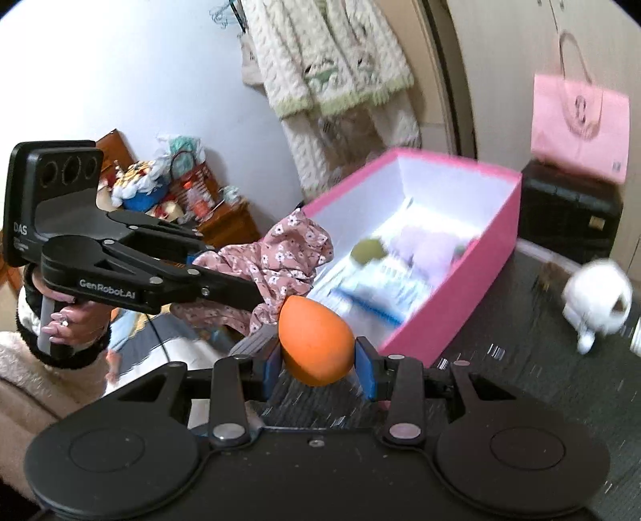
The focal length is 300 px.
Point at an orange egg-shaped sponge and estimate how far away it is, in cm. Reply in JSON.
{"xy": [317, 340], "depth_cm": 13.0}
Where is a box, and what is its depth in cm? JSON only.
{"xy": [459, 196], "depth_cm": 37.0}
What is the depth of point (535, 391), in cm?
21.6
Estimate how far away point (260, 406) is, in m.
0.310
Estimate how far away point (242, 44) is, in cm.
107.1
